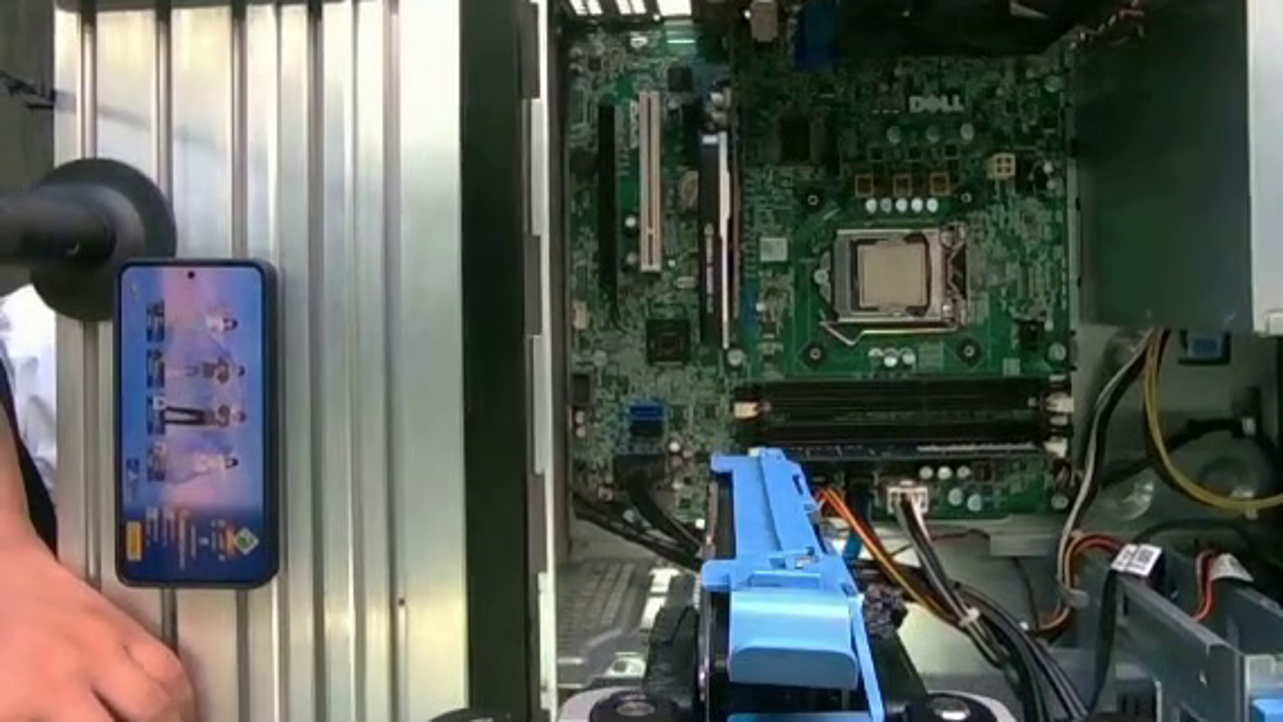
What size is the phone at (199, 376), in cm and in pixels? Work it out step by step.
Real span ≈ 16.3 cm
Endpoints: (199, 262), (199, 585)
Span in the image = 585 − 262 = 323 px
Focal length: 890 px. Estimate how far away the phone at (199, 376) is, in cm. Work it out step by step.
Distance from the camera = focal length × real span ÷ span in the image = 890 × 16.3 ÷ 323 = 44.9 cm
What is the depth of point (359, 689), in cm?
45.7
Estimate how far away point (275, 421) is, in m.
0.450
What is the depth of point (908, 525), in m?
0.397
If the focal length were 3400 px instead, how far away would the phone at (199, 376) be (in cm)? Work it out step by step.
Distance from the camera = focal length × real span ÷ span in the image = 3400 × 16.3 ÷ 323 = 171.6 cm
